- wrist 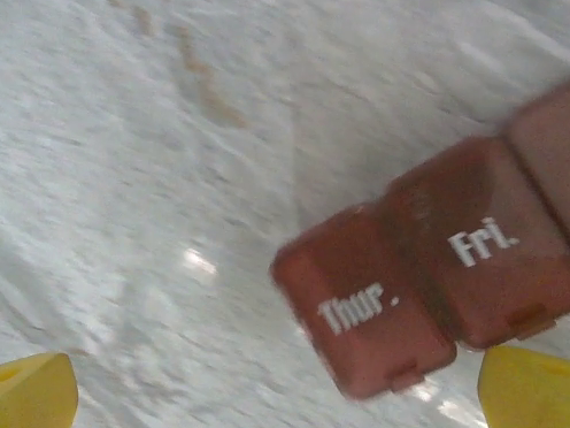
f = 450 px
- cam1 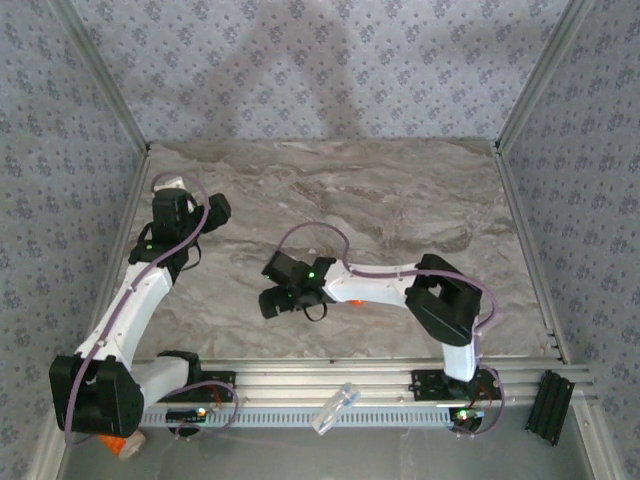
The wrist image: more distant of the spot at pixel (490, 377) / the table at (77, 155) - the table at (77, 155)
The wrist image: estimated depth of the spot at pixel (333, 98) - 116 millimeters
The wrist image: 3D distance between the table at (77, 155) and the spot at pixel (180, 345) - 67 millimeters
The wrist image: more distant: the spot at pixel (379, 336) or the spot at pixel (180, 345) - the spot at pixel (180, 345)
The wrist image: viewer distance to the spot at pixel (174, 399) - 142 millimeters
